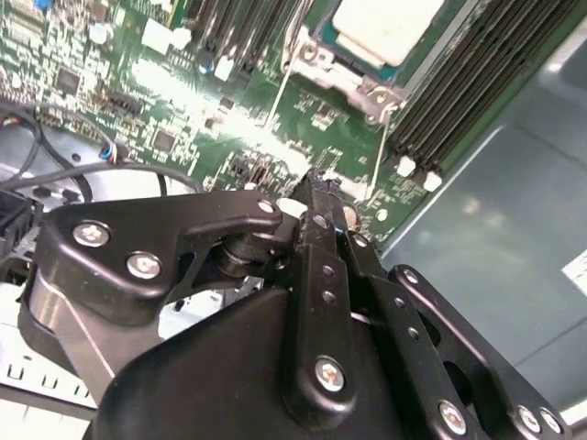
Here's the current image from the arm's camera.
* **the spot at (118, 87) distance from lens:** 20.0 cm
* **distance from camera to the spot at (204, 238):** 9.3 cm
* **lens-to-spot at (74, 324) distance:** 6.5 cm
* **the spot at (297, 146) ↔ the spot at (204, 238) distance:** 13.9 cm
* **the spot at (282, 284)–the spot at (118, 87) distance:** 16.7 cm
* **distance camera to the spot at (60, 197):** 25.5 cm
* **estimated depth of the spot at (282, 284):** 9.7 cm
